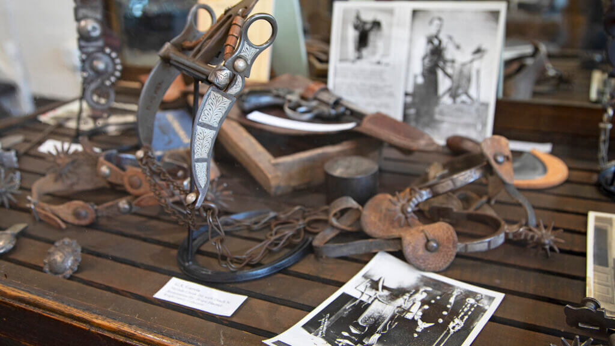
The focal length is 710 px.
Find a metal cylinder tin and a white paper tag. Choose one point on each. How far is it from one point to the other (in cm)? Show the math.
Metal cylinder tin: at (351, 178), depth ≈ 87.2 cm
White paper tag: at (199, 297), depth ≈ 73.5 cm
Gap in the image plane ≈ 20.6 cm
Depth gap = 87.2 − 73.5 = 13.7 cm
Total distance = √(gap in the image plane² + depth gap²) = √(20.6² + 13.7²) = 24.7 cm
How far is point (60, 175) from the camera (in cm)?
92.8
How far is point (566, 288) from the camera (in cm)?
75.2
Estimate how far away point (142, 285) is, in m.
0.756
